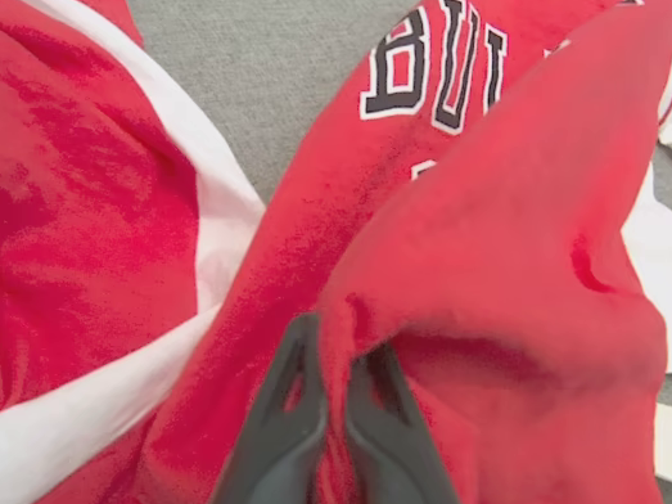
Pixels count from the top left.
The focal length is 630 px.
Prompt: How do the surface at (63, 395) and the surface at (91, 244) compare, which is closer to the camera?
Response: surface at (63, 395)

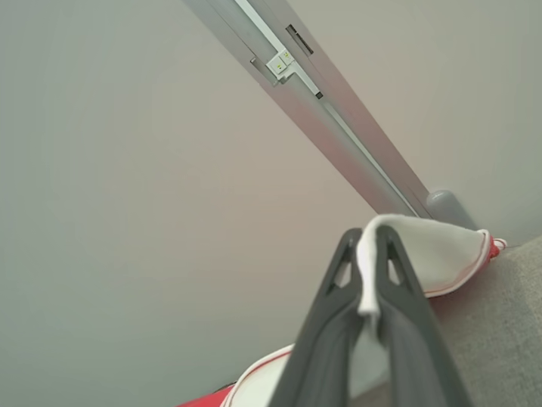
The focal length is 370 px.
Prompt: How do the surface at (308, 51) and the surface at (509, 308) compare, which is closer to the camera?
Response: surface at (509, 308)

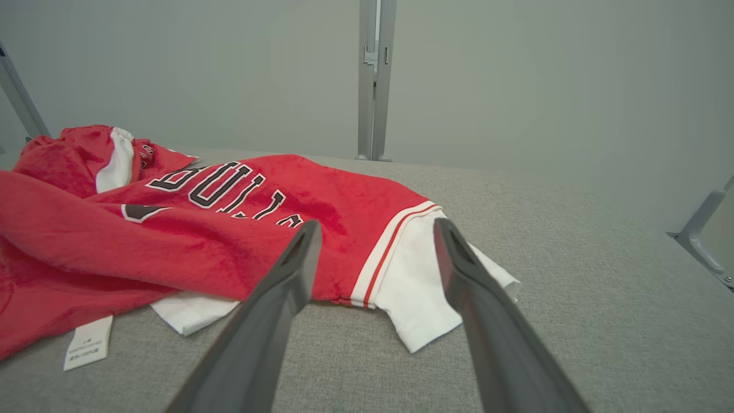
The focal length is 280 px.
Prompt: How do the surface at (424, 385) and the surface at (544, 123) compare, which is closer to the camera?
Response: surface at (424, 385)

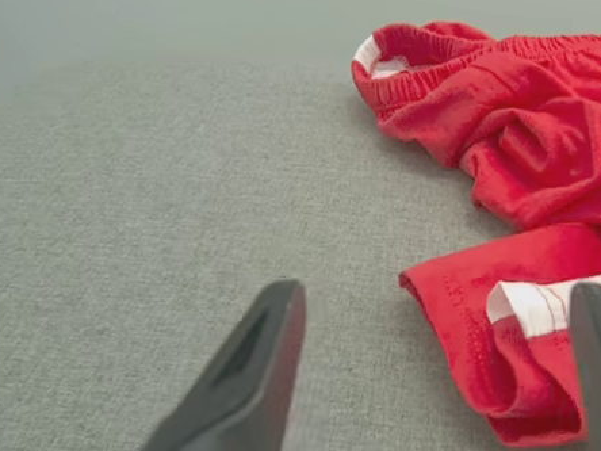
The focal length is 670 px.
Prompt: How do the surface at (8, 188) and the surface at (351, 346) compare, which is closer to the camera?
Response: surface at (351, 346)

